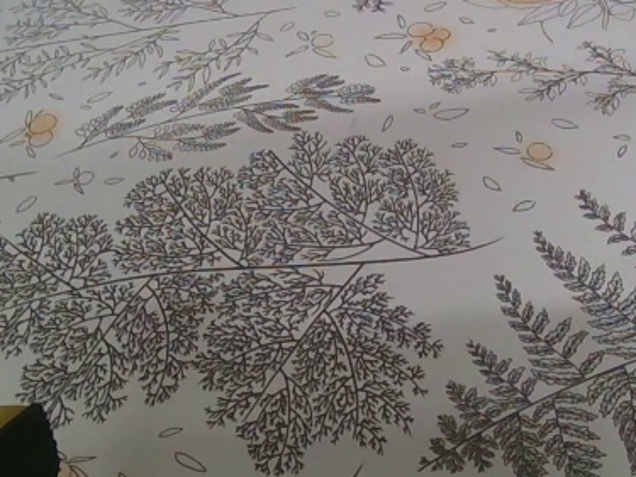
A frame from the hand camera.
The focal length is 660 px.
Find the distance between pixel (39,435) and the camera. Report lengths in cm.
It's 9.6 cm away.
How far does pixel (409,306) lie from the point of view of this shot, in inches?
It's about 7.0 in away.
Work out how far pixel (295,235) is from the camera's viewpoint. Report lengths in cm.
It's roughly 19.8 cm from the lens.
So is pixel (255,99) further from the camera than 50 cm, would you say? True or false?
False.
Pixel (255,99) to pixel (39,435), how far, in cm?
Roughly 15.9 cm.
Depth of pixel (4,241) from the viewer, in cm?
21.7 cm or so.
